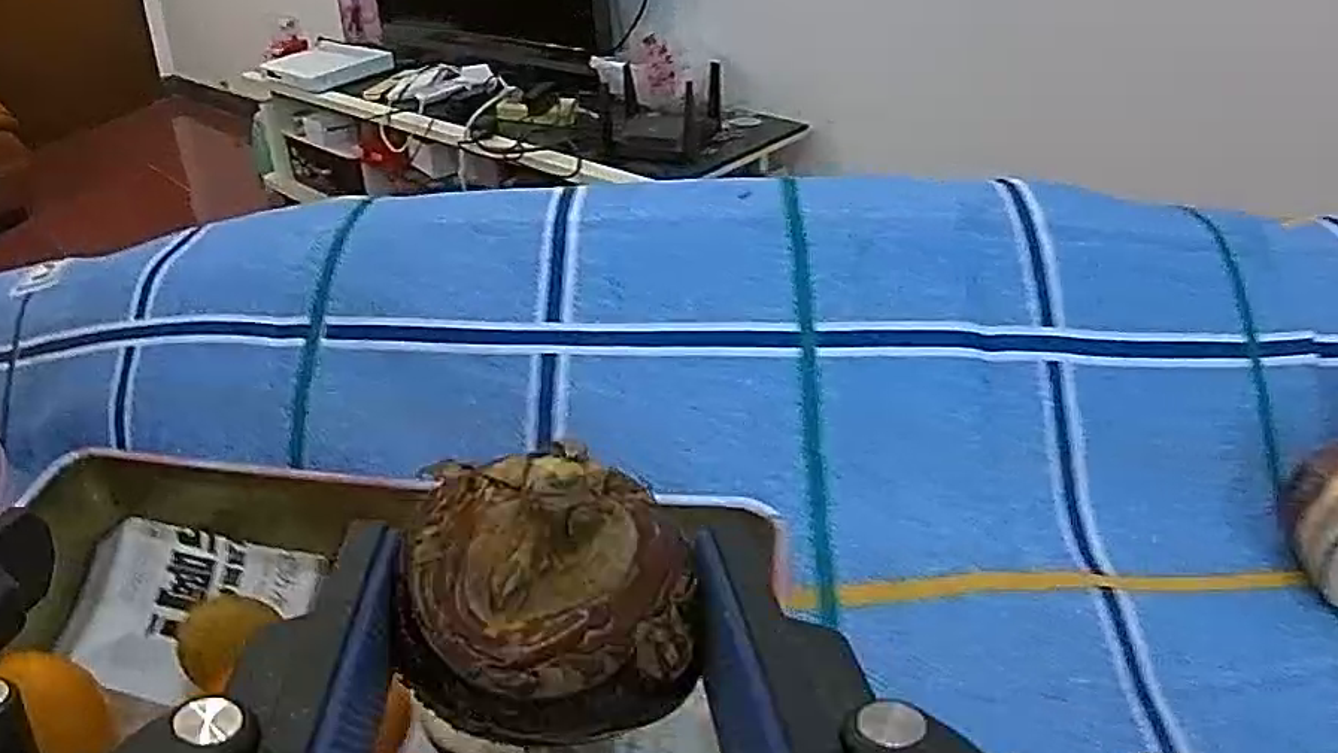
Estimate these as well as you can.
### Is the brown scaly round fruit seen at (549, 579) small enough across to fit a 2 inches opening? Return a boolean.
true

### I want to know how far the brown scaly round fruit seen at (549, 579) is from the camera. A rough figure will do. Spell it out.
four inches

